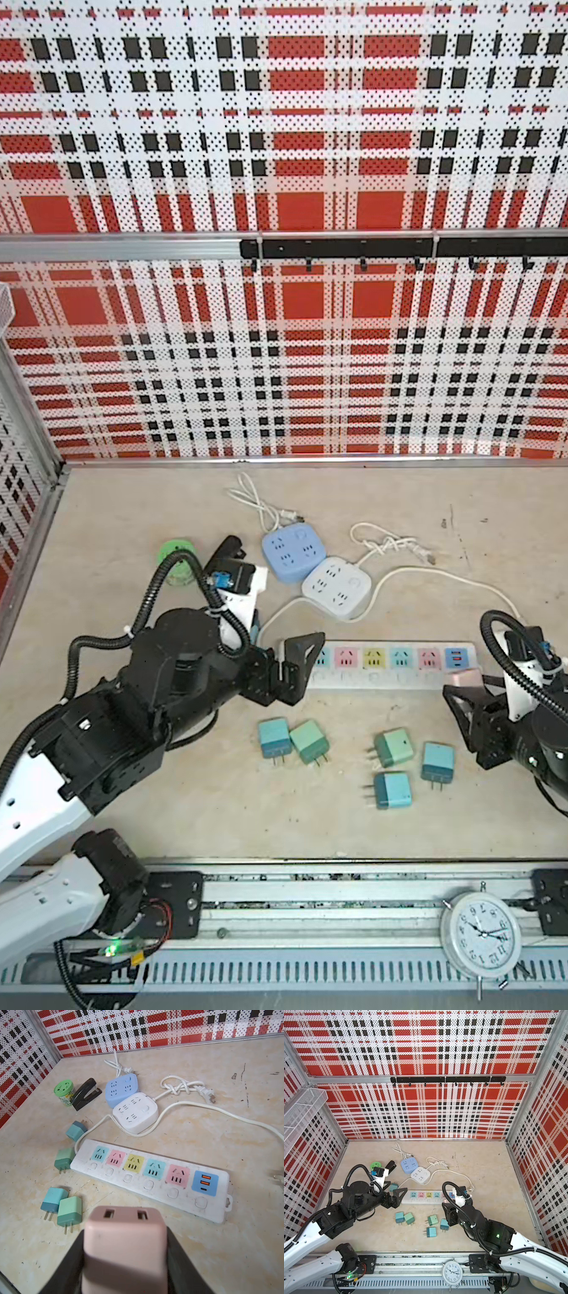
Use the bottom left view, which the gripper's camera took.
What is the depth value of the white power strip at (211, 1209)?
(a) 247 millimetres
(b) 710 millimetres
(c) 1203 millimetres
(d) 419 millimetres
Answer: a
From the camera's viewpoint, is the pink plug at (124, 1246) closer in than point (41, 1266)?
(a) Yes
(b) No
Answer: a
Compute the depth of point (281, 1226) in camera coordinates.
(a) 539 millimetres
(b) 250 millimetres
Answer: b
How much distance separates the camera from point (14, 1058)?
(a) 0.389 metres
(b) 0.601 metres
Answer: b
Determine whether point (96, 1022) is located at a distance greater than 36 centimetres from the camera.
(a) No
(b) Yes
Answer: b
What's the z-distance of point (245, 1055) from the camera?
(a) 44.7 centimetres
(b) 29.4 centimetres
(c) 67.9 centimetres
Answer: a
